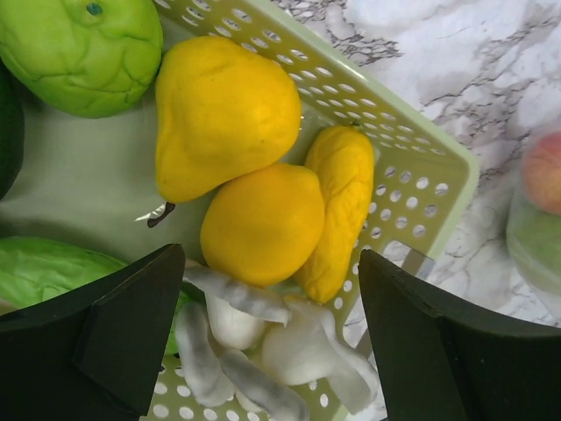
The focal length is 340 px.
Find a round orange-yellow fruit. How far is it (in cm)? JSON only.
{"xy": [264, 224], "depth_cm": 18.0}
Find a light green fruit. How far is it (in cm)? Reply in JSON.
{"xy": [83, 53], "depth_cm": 12.7}
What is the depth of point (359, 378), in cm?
19.0
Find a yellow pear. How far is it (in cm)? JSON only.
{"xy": [223, 115], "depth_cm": 15.2}
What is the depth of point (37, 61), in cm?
12.5
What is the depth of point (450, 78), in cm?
27.3
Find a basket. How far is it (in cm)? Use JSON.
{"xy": [422, 160], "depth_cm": 22.8}
